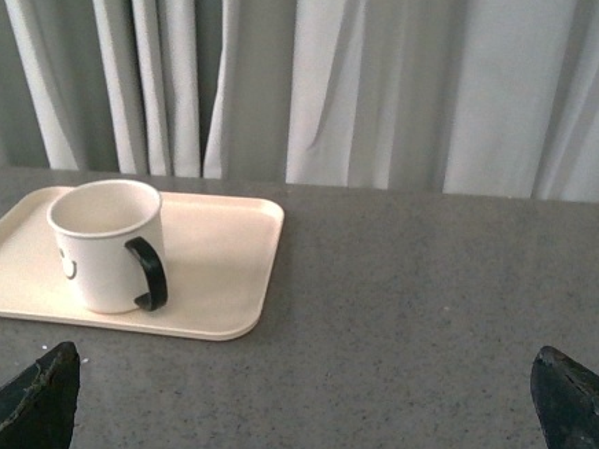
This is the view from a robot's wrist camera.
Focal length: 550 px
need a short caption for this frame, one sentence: A gripper's view of a mug on a tray at the left of a grey table.
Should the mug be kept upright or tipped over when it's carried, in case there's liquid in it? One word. Upright
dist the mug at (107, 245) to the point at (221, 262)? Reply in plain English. Roughly 0.141m.
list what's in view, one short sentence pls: A mug on a tray, a dark speckled tabletop, pale curtains behind it and two black gripper fingers at the bottom corners.
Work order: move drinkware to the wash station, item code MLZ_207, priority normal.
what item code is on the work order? MLZ_207
